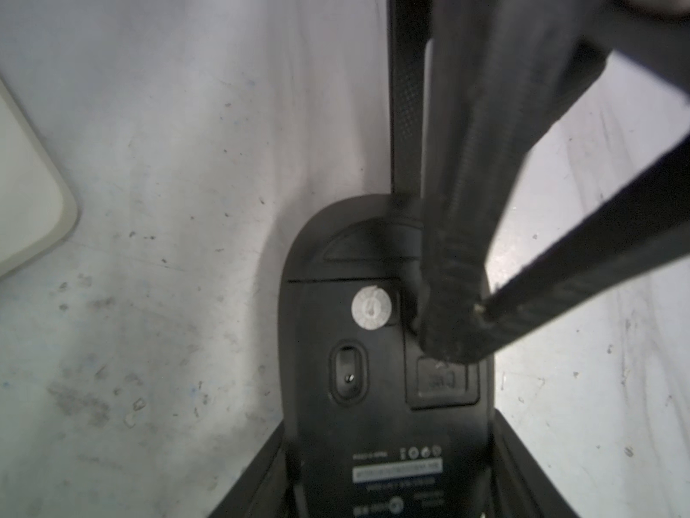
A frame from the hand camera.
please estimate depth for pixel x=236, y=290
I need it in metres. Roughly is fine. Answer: 0.10 m.
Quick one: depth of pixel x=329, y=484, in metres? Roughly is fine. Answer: 0.07 m.
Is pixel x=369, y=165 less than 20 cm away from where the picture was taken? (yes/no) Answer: Yes.
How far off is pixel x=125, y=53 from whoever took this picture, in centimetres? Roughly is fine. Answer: 10 cm.
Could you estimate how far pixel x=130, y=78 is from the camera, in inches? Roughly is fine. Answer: 4 in.
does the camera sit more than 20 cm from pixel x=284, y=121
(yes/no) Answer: No.
